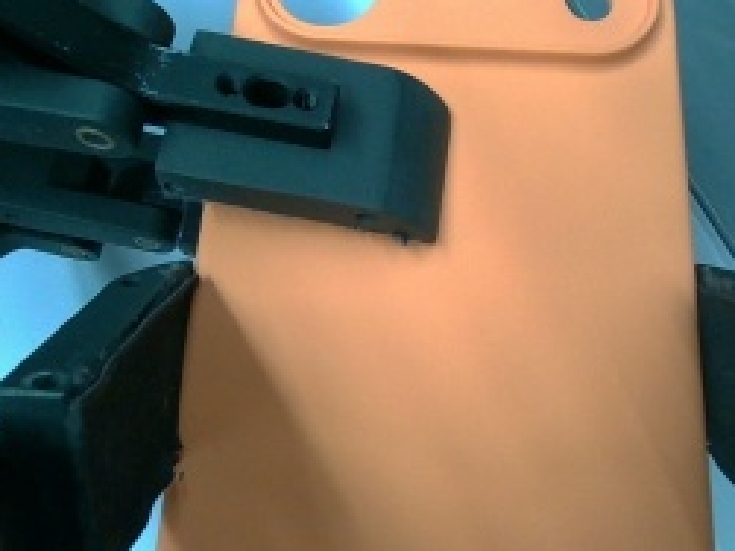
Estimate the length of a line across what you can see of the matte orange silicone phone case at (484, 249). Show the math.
True size ≈ 6.7 cm
Endpoints: (203, 249), (689, 249)
Size in the image = 689 - 203 = 486 px
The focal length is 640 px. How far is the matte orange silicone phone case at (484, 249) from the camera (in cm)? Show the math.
Distance from the camera = focal length * true size / size in the image = 640 * 6.7 / 486 = 8.8 cm
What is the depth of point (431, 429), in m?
0.081
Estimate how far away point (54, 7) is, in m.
0.072
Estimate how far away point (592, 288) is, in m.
0.087
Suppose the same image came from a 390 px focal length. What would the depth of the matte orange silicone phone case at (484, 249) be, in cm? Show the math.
Distance from the camera = focal length * true size / size in the image = 390 * 6.7 / 486 = 5.4 cm
